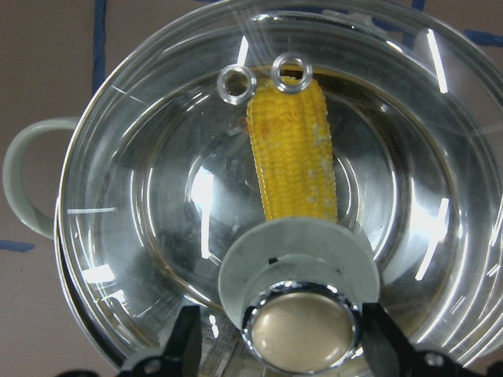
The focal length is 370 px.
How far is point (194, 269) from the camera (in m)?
0.294
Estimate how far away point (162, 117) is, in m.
0.201
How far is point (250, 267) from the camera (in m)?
0.156
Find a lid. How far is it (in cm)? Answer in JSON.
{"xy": [163, 188], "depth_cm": 26.4}
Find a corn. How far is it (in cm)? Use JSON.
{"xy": [288, 127], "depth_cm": 21.2}
